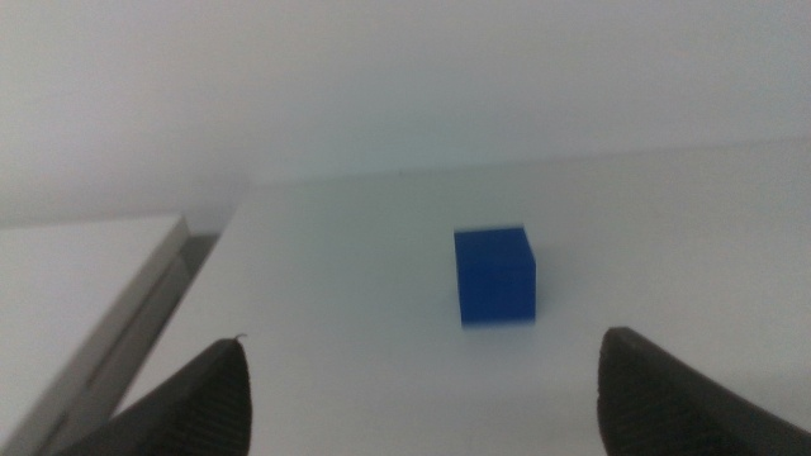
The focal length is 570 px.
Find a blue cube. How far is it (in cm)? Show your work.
Location: (493, 274)
Edges: (493, 227), (500, 323)
Span in pixels = sqrt((500 - 493)**2 + (323 - 227)**2) = 96 px
True span ~ 6.7 cm
Distance from the camera = focal length * true span / span in pixels = 570 * 6.7 / 96 = 39.8 cm
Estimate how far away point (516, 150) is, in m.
0.620
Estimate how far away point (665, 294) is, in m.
0.405
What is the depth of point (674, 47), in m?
0.564
